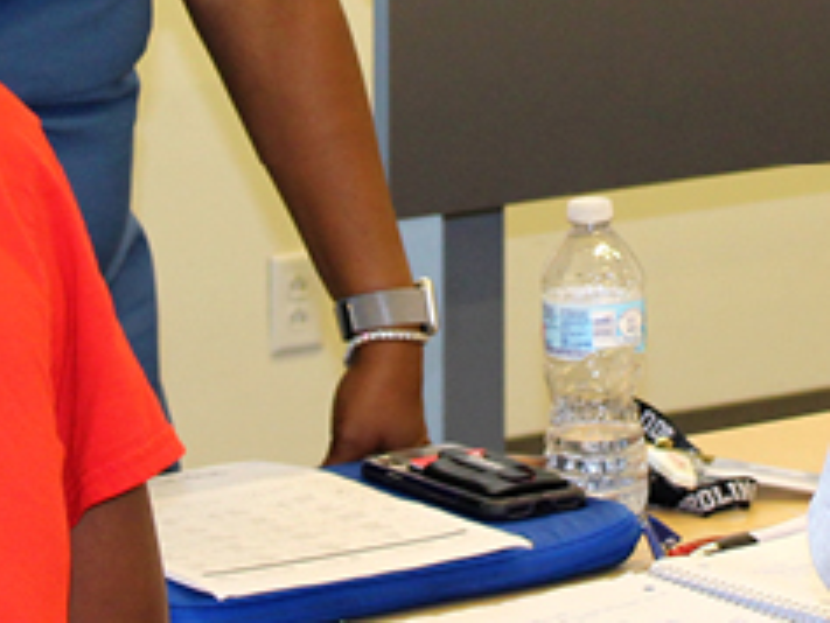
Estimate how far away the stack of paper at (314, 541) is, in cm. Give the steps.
Edge pixels: (171, 582), (502, 529)
Physical span ≈ 17.7 cm
Span in pixels = √((502 - 171)² + (582 - 529)²) = 335 px
Focal length ≈ 5350 px
Depth = focal length × physical span / span in pixels = 5350 × 17.7 / 335 = 282.7 cm
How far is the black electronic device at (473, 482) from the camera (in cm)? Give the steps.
Edge pixels: (385, 453), (573, 509)
Physical span ≈ 10.5 cm
Span in pixels = √((573 - 385)² + (509 - 453)²) = 196 px
Depth = focal length × physical span / span in pixels = 5350 × 10.5 / 196 = 286.6 cm
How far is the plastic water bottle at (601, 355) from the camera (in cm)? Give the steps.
Edge pixels: (595, 195), (599, 498)
Physical span ≈ 17.3 cm
Span in pixels = √((599 - 595)² + (498 - 195)²) = 303 px
Depth = focal length × physical span / span in pixels = 5350 × 17.3 / 303 = 305.5 cm
